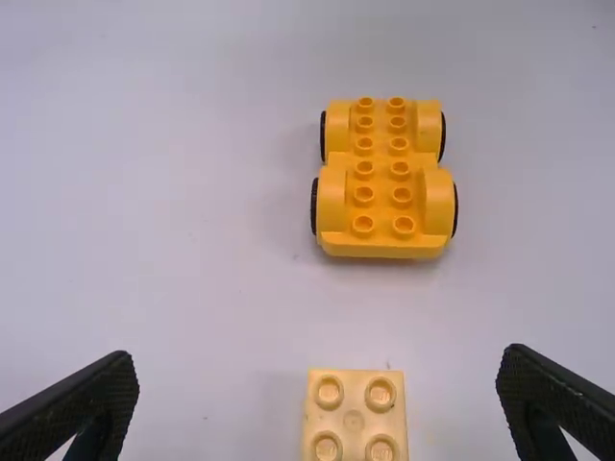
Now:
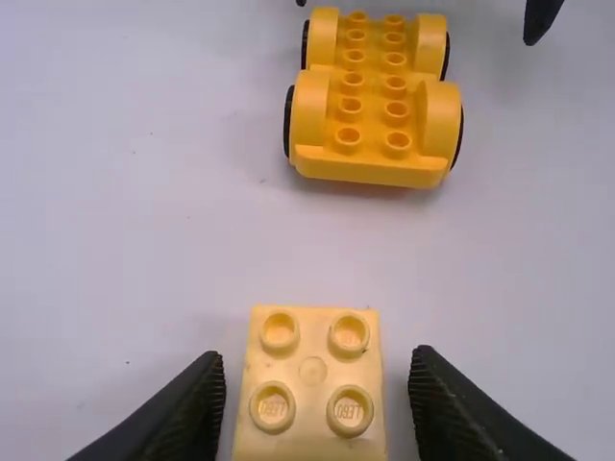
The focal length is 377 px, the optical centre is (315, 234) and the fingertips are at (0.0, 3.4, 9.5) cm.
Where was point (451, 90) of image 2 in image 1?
[444, 176]
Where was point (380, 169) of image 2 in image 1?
[391, 249]
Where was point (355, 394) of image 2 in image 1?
[385, 440]
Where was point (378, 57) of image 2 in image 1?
[384, 141]
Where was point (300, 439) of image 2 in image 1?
out of view
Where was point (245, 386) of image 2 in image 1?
[306, 433]
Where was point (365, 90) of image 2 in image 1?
[375, 176]
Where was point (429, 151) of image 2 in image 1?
[430, 230]
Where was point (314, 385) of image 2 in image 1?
[355, 433]
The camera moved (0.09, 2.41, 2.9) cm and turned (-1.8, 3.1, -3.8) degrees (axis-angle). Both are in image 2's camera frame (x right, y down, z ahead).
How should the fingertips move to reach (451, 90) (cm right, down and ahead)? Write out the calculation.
Match in image 1: (444, 176)
Lens distortion: small
Corrected for the turn = (444, 176) rotated by (1.8, -3.1, 3.8) degrees = (426, 173)
Parallax in y = 173 - 90 = 83 px
Pixels from centre = 173 - 234 = -61 px
Depth = (focal length * move down - pixels from centre * move ahead) / parallax = (377 * 2.41 - (-61) * 2.9) / 83 = (908.57 - (-176.9)) / 83 = 1085.47 / 83 = 13.1 cm
Right of the camera = (x - centre x) * depth / focal length = (451 - 315) * 13.1 / 377 = 4.7 cm
Down from the camera = (y - centre y) * depth / focal length = (90 - 234) * 13.1 / 377 = -5.0 cm
Offset = (right, down, depth) - fingertips = (4.7, -5.0, 13.1) - (0.0, 3.4, 9.5) = (4.7, -8.4, 3.6) cm
Would the fingertips close on that exact spot? no
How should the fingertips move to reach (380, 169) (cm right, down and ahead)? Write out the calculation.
Match in image 1: (391, 249)
Lens distortion: small
Corrected for the turn = (391, 249) rotated by (1.8, -3.1, 3.8) degrees = (369, 241)
Parallax in y = 241 - 169 = 72 px
Pixels from centre = 241 - 234 = 7 px
Depth = (focal length * move down - pixels from centre * move ahead) / parallax = (377 * 2.41 - 7 * 2.9) / 72 = (908.57 - 20.3) / 72 = 888.27 / 72 = 12.3 cm
Right of the camera = (x - centre x) * depth / focal length = (380 - 315) * 12.3 / 377 = 2.1 cm
Down from the camera = (y - centre y) * depth / focal length = (169 - 234) * 12.3 / 377 = -2.1 cm
Offset = (right, down, depth) - fingertips = (2.1, -2.1, 12.3) - (0.0, 3.4, 9.5) = (2.1, -5.5, 2.8) cm
Would the fingertips close on that exact spot? no
